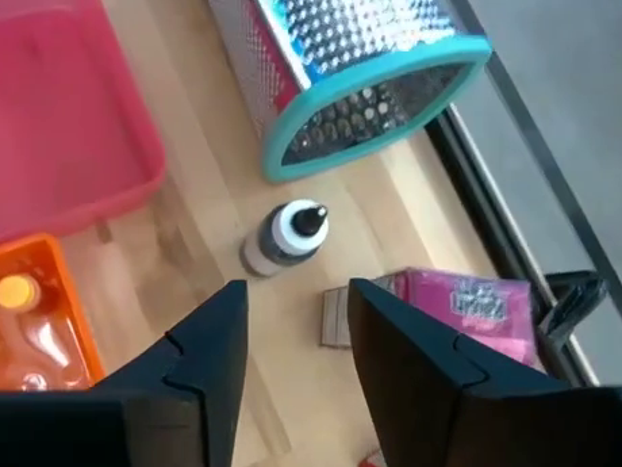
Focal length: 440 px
The white cap at (287,237) — depth? Tell me briefly.
Approximately 229 millimetres.
Point (218,232) — depth? Tell me briefly.
Approximately 312 millimetres.
The pink box at (469,312) — depth? Tell me briefly.
Approximately 219 millimetres.
Point (149,232) — depth? Tell me briefly.
Approximately 296 millimetres.
Point (187,27) — depth? Tell me briefly.
Approximately 339 millimetres.
Point (602,42) — depth? Tell me briefly.
Approximately 1940 millimetres.
